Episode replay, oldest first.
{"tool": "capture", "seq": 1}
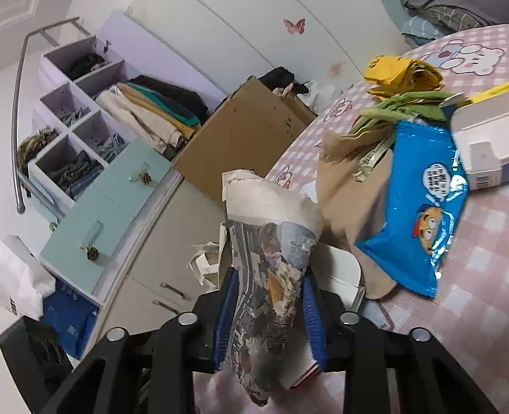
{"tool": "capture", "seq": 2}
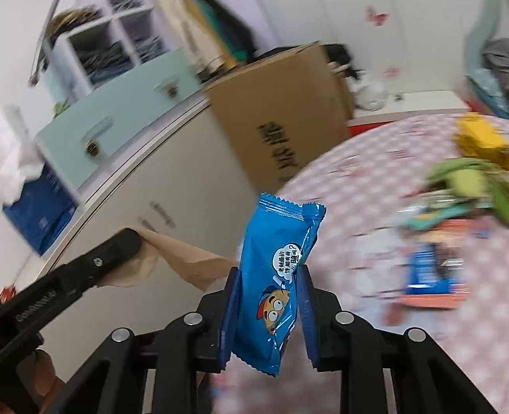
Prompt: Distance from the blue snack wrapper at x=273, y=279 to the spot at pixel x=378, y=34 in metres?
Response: approx. 1.437 m

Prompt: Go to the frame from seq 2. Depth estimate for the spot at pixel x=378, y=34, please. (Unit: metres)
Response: approx. 0.941 m

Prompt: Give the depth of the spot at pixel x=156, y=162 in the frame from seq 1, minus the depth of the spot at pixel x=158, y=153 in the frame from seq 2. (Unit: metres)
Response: 0.309 m

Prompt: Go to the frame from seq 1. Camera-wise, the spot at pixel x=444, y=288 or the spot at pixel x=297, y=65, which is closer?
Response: the spot at pixel x=444, y=288

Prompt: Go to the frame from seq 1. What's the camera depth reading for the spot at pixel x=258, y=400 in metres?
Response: approx. 0.097 m

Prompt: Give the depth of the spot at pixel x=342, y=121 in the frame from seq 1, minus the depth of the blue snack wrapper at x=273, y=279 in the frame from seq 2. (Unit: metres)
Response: 0.174 m

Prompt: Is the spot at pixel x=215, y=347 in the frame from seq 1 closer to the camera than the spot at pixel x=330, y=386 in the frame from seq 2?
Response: yes

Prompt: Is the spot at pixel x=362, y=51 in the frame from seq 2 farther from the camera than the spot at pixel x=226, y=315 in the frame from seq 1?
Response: yes

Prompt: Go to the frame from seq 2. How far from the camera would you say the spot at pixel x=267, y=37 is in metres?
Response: approx. 1.162 m

